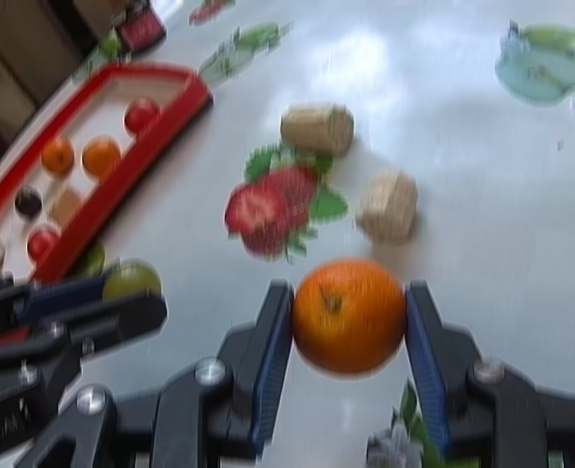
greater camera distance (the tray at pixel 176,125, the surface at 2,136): the surface at 2,136
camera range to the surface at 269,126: 26.8 cm
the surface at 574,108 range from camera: 17.8 cm
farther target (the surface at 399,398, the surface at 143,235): the surface at 143,235
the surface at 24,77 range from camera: 171.1 cm
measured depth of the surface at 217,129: 29.3 cm
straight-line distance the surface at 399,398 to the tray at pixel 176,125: 24.3 cm
